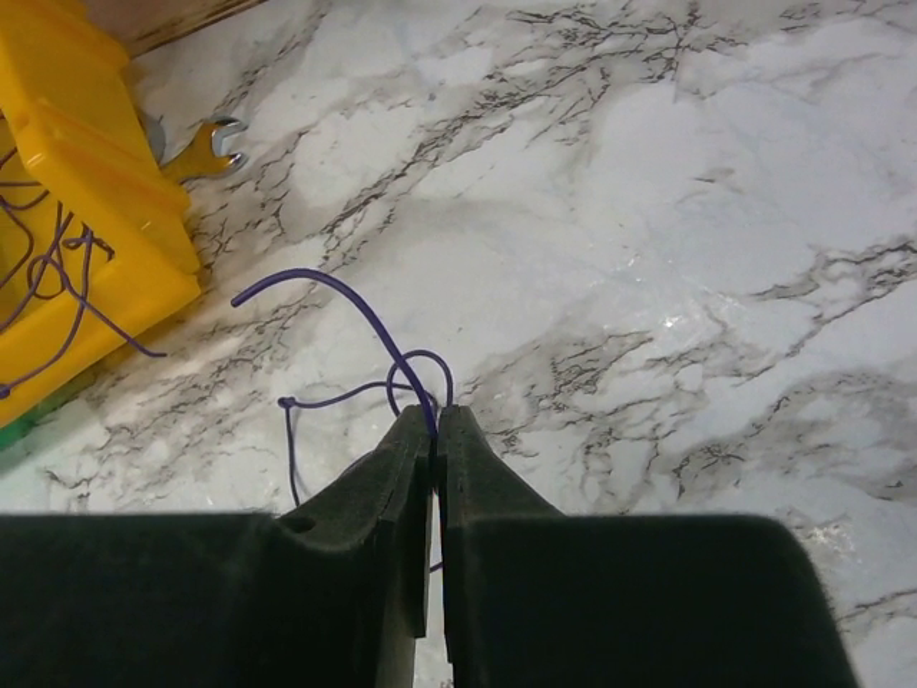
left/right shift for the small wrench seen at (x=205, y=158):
Left: 0.118 metres.
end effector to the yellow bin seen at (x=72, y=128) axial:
0.109 metres.
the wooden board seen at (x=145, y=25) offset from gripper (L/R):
Left: 0.154 metres.
